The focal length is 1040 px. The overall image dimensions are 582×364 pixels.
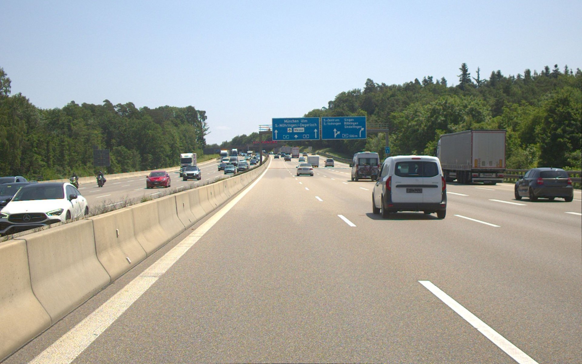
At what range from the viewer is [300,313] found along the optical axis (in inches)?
421

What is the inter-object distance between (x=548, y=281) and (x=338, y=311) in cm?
417

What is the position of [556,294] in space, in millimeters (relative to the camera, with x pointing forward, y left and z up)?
(12453, -3204, -1381)

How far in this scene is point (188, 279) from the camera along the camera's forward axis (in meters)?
13.7

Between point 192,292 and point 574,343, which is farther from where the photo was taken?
point 192,292

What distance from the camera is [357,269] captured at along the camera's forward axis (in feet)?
50.1

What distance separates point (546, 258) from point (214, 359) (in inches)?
410

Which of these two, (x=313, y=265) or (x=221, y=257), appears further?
(x=221, y=257)

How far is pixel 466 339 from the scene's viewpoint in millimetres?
9140

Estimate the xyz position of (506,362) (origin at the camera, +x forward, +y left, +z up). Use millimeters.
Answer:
(8128, -1699, -1433)

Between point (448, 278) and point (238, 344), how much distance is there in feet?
19.2

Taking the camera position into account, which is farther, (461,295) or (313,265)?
(313,265)

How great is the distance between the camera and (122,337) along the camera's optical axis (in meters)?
9.15

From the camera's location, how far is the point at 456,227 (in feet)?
83.7

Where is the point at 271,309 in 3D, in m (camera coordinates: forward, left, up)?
(10.99, 0.19, -1.38)

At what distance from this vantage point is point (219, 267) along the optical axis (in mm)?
15304

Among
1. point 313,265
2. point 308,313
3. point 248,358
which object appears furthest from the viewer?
point 313,265

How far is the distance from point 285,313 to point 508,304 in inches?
102

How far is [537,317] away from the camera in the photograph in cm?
1063

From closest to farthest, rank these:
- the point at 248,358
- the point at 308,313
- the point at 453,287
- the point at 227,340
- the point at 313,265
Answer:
1. the point at 248,358
2. the point at 227,340
3. the point at 308,313
4. the point at 453,287
5. the point at 313,265

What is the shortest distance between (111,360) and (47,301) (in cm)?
187

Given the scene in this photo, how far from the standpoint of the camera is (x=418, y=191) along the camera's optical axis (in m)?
27.9

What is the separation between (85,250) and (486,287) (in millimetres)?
5016
